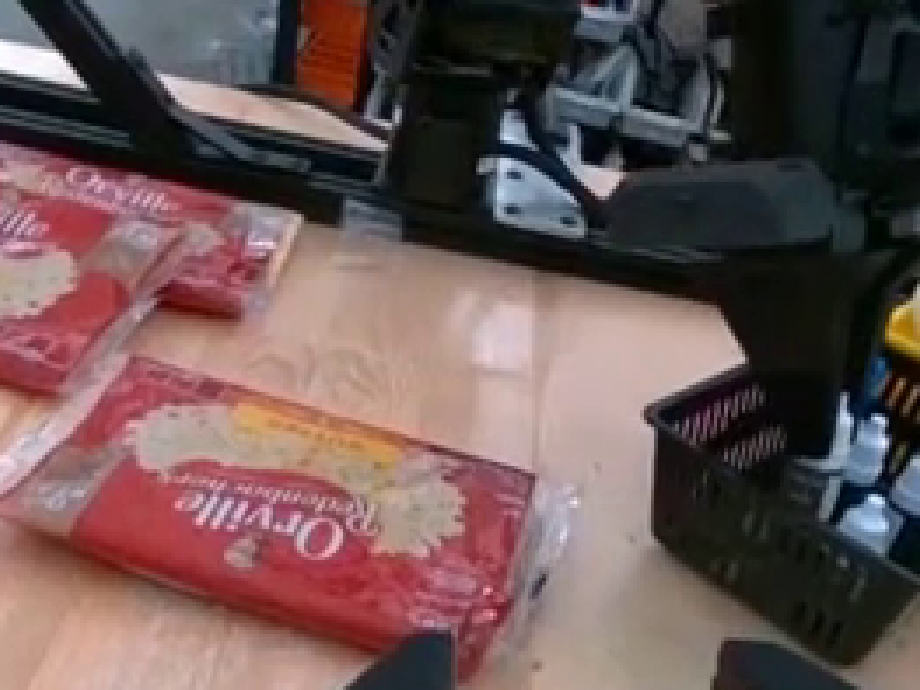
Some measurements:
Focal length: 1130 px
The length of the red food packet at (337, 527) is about 7.1 inches.
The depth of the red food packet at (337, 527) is 14.2 inches.
